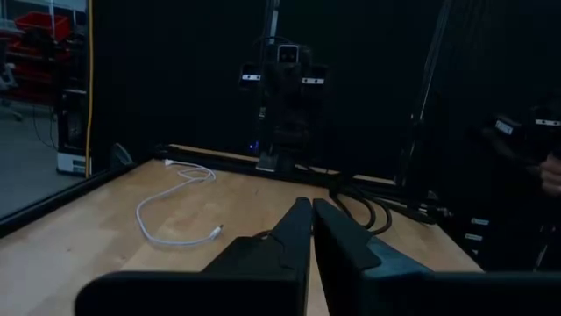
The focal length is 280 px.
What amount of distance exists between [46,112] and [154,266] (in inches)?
148.00

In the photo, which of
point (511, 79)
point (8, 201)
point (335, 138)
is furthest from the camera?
point (8, 201)

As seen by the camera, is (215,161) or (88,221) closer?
(88,221)

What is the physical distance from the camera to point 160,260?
0.39 metres

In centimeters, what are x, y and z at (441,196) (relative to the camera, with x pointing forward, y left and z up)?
(74.3, -41.7, -9.2)

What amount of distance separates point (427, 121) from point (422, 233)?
0.30 metres

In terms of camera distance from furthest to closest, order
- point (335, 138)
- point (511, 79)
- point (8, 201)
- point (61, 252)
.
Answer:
point (8, 201)
point (335, 138)
point (511, 79)
point (61, 252)

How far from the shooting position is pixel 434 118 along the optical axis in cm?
71.7

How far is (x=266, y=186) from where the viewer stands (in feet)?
2.30

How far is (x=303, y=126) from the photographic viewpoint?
0.69 metres

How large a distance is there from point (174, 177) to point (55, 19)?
356.5 cm

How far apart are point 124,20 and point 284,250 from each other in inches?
55.71

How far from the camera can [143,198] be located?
546mm

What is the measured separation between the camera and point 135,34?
3.842 feet

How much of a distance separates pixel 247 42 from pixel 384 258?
3.831 ft

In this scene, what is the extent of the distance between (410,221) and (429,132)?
0.817 ft

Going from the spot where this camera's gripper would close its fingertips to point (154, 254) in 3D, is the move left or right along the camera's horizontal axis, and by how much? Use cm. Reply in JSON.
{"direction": "left", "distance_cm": 19.2}

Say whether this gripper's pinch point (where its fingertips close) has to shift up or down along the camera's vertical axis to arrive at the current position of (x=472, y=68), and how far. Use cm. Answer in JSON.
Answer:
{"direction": "up", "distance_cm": 24.7}

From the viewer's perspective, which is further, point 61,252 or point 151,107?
point 151,107

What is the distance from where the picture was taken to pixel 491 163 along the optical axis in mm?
714

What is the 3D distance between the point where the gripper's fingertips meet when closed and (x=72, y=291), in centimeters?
34.7

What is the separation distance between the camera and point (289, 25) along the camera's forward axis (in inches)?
43.61

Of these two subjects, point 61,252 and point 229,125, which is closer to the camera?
point 61,252

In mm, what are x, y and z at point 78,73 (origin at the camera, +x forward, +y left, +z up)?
(2060, 1499, 643)

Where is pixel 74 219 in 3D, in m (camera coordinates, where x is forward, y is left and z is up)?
(0.447, 0.331, -0.093)

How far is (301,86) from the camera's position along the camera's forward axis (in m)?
0.53

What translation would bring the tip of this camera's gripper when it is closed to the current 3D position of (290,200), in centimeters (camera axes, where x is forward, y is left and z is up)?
(53.1, -0.7, -7.0)
